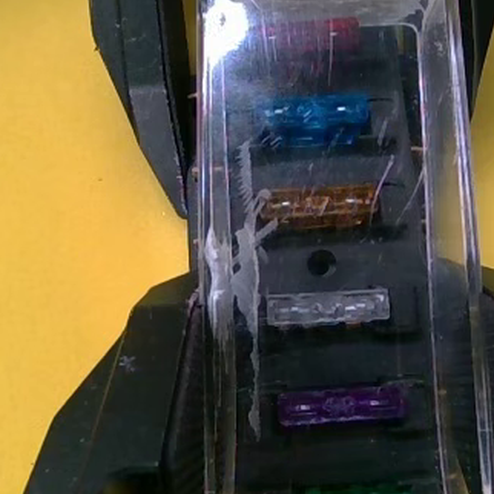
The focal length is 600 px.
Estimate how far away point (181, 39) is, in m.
0.121
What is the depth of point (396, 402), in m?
0.086
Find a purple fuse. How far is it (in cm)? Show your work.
Location: (361, 402)
Edge pixels: (277, 410), (406, 401)
Apparent span = √((406 - 277)² + (410 - 401)²) = 129 px
Real span ≈ 1.9 cm
Distance = focal length · real span / apparent span = 600 · 1.9 / 129 = 8.8 cm
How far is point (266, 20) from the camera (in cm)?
9.7
